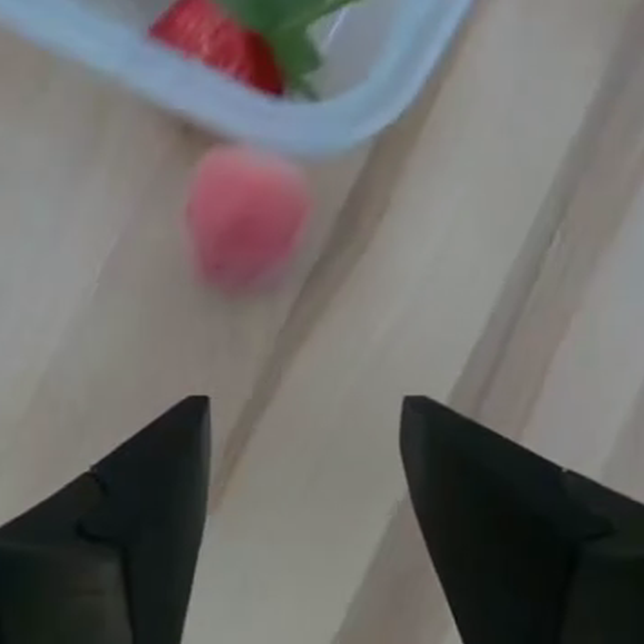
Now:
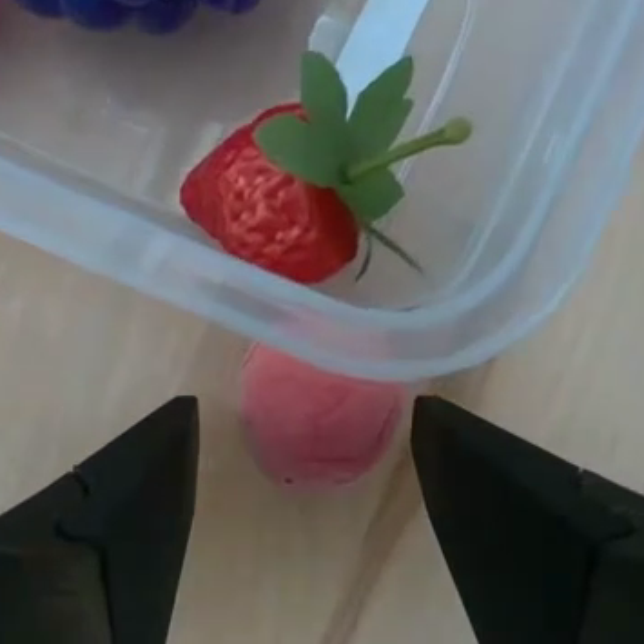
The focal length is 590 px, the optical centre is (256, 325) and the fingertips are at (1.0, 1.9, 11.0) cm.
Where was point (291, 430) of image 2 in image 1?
[222, 221]
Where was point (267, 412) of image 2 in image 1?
[209, 205]
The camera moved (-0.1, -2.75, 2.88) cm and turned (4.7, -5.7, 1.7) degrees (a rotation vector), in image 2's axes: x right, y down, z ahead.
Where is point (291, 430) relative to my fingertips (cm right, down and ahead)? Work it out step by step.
In image 1: (222, 221)
Lens distortion: small
Corrected for the turn = (222, 221) rotated by (-4.7, 5.7, -1.7) degrees = (279, 271)
Disparity in y = 271 − 430 = -159 px
Pixels from centre = 271 − 325 = -54 px
Depth = (focal length × move down − pixels from centre × move ahead) ÷ disparity = (590 × (-2.75) − (-54) × 2.88) ÷ (-159) = (-1622.5 − (-155.52)) ÷ (-159) = -1466.98 ÷ (-159) = 9.2 cm
Right of the camera = (x − centre x) × depth ÷ focal length = (291 − 256) × 9.2 ÷ 590 = 0.5 cm
Down from the camera = (y − centre y) × depth ÷ focal length = (430 − 325) × 9.2 ÷ 590 = 1.6 cm
From the fingertips = (right, down, depth) − fingertips = (0.5, 1.6, 9.2) − (1.0, 1.9, 11.0) = (-0.5, -0.3, -1.8) cm
Between the fingers? yes
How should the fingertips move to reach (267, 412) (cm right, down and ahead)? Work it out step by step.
In image 1: (209, 205)
Lens distortion: small
Corrected for the turn = (209, 205) rotated by (-4.7, 5.7, -1.7) degrees = (265, 256)
Disparity in y = 256 − 412 = -156 px
Pixels from centre = 256 − 325 = -69 px
Depth = (focal length × move down − pixels from centre × move ahead) ÷ disparity = (590 × (-2.75) − (-69) × 2.88) ÷ (-156) = (-1622.5 − (-198.72)) ÷ (-156) = -1423.78 ÷ (-156) = 9.1 cm
Right of the camera = (x − centre x) × depth ÷ focal length = (267 − 256) × 9.1 ÷ 590 = 0.2 cm
Down from the camera = (y − centre y) × depth ÷ focal length = (412 − 325) × 9.1 ÷ 590 = 1.3 cm
From the fingertips = (right, down, depth) − fingertips = (0.2, 1.3, 9.1) − (1.0, 1.9, 11.0) = (-0.8, -0.6, -1.9) cm
Between the fingers? maybe
